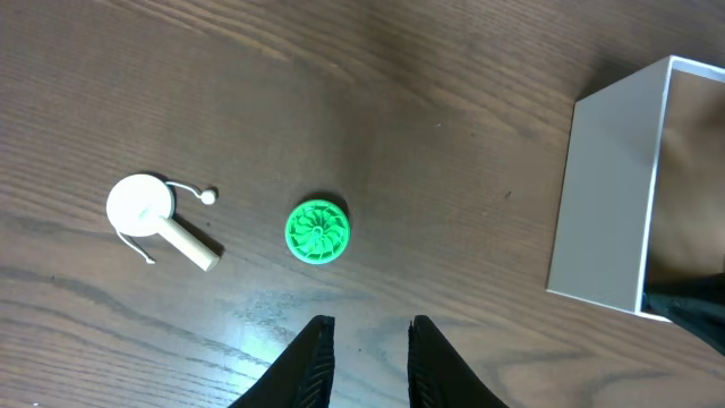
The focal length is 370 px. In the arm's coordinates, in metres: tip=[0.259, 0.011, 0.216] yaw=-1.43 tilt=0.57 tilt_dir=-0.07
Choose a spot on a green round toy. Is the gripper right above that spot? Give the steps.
Green round toy: pixel (318, 226)
Spot straight below the gripper: (327, 268)
Error right in the picture ≈ -0.008 m
Error up in the picture ≈ 0.035 m
Picture right, in the arm's axes = (cos(yaw), sin(yaw)) = (cos(-1.43), sin(-1.43)) = (0.140, -0.990)
Picture up, in the arm's axes = (-sin(yaw), cos(yaw)) = (0.990, 0.140)
Move = error right × picture right + error up × picture up = -0.008 × (0.140, -0.990) + 0.035 × (0.990, 0.140) = (0.034, 0.013) m
Target = tip + move = (0.259, 0.011) + (0.034, 0.013) = (0.293, 0.024) m
Distance to move = √(0.034² + 0.013²) = 0.036 m
Lined up (within 0.02 m)? 0.036 ≥ 0.02, so no
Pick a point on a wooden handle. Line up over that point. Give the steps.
Wooden handle: pixel (175, 234)
Spot straight below the gripper: (327, 268)
Error right in the picture ≈ -0.123 m
Error up in the picture ≈ 0.028 m
Picture right, in the arm's axes = (cos(yaw), sin(yaw)) = (cos(-1.43), sin(-1.43)) = (0.140, -0.990)
Picture up, in the arm's axes = (-sin(yaw), cos(yaw)) = (0.990, 0.140)
Move = error right × picture right + error up × picture up = -0.123 × (0.140, -0.990) + 0.028 × (0.990, 0.140) = (0.010, 0.126) m
Target = tip + move = (0.259, 0.011) + (0.010, 0.126) = (0.269, 0.137) m
Distance to move = √(0.010² + 0.126²) = 0.126 m
Already lined up (within 0.02 m)? 0.126 ≥ 0.02, so no
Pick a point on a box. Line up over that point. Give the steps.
Box: pixel (617, 244)
Spot straight below the gripper: (327, 268)
Error right in the picture ≈ 0.206 m
Error up in the picture ≈ 0.022 m
Picture right, in the arm's axes = (cos(yaw), sin(yaw)) = (cos(-1.43), sin(-1.43)) = (0.140, -0.990)
Picture up, in the arm's axes = (-sin(yaw), cos(yaw)) = (0.990, 0.140)
Move = error right × picture right + error up × picture up = 0.206 × (0.140, -0.990) + 0.022 × (0.990, 0.140) = (0.051, -0.201) m
Target = tip + move = (0.259, 0.011) + (0.051, -0.201) = (0.310, -0.190) m
Distance to move = √(0.051² + (-0.201)²) = 0.207 m
Already lined up (within 0.02 m)? 0.207 ≥ 0.02, so no
